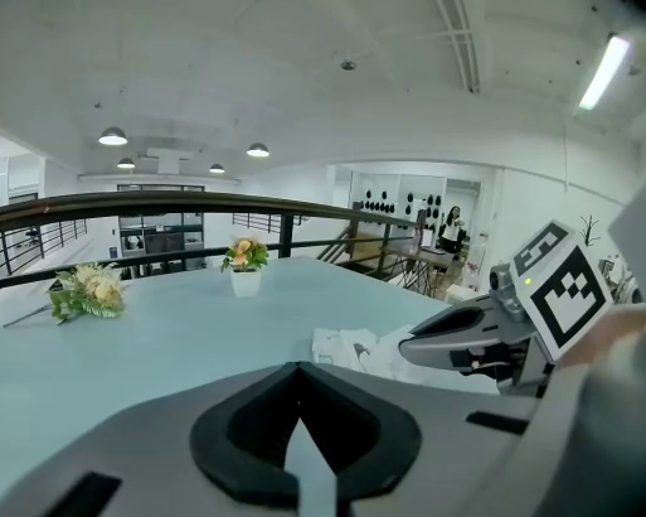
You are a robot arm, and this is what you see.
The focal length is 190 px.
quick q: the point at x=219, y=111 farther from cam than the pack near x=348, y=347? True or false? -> true
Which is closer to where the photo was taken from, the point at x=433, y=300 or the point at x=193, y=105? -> the point at x=433, y=300
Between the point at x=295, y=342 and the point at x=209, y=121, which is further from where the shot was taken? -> the point at x=209, y=121
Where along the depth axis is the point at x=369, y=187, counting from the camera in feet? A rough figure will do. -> 17ft
